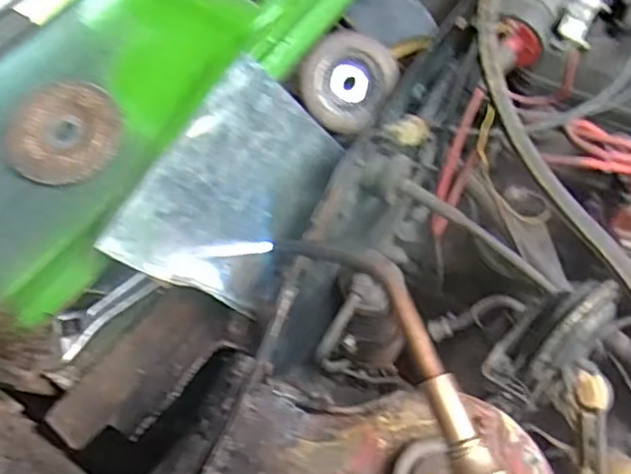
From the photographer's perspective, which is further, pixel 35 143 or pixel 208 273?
pixel 208 273

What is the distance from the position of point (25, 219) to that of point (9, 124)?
0.075m

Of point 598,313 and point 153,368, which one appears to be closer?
point 598,313

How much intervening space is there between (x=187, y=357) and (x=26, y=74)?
0.258 metres

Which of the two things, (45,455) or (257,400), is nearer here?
(45,455)

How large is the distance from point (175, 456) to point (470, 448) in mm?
306

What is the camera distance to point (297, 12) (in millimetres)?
519

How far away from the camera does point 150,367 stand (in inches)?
21.55

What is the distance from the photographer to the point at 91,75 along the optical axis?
1.645 ft

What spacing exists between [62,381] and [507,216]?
49.3 centimetres

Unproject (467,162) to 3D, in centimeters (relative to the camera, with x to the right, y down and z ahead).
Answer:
(17.4, -8.6, 74.4)

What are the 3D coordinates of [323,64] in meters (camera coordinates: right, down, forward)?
(0.007, -0.149, 0.565)

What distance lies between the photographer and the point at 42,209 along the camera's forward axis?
1.497 feet

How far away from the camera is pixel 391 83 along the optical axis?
567mm

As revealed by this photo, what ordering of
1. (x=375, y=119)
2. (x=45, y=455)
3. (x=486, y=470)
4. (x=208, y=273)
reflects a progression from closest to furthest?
(x=486, y=470), (x=45, y=455), (x=208, y=273), (x=375, y=119)

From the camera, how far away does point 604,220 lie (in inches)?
27.84

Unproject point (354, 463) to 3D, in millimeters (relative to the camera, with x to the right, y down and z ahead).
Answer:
(27, 158, 454)

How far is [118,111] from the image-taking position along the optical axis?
1.564 ft

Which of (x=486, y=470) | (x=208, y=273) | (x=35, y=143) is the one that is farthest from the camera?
(x=208, y=273)

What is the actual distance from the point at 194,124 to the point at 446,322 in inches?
17.61

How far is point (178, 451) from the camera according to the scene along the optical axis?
0.486m

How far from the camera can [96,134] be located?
46.5cm

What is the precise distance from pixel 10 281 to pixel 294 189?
0.229 metres
